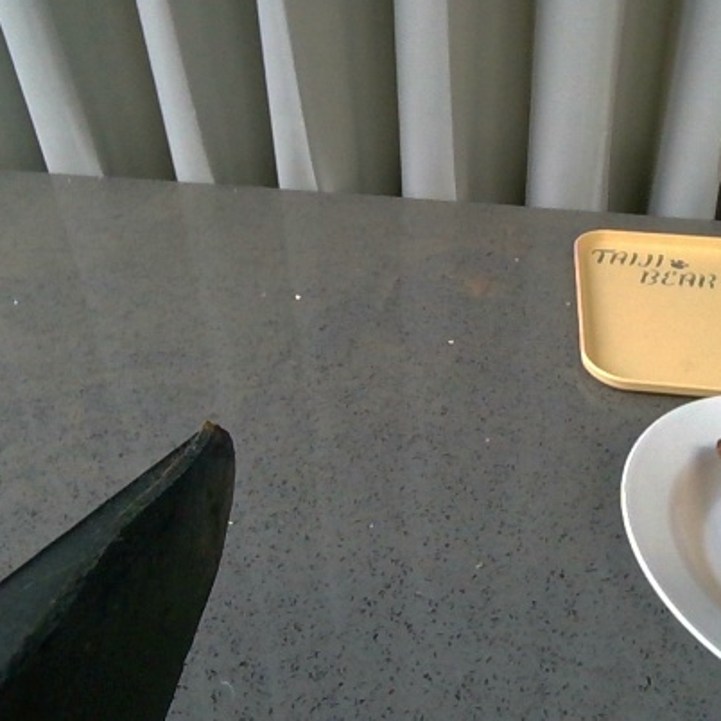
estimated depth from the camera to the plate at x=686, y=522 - 38 cm
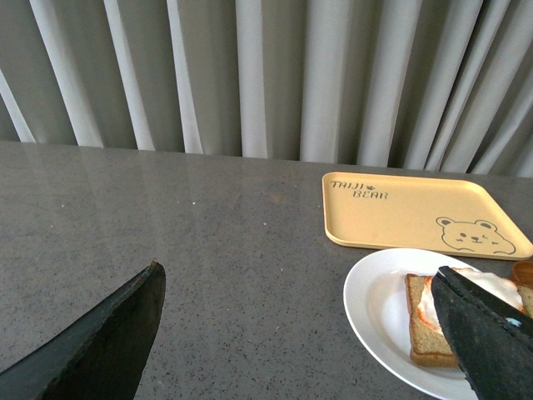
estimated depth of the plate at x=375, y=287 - 40 cm
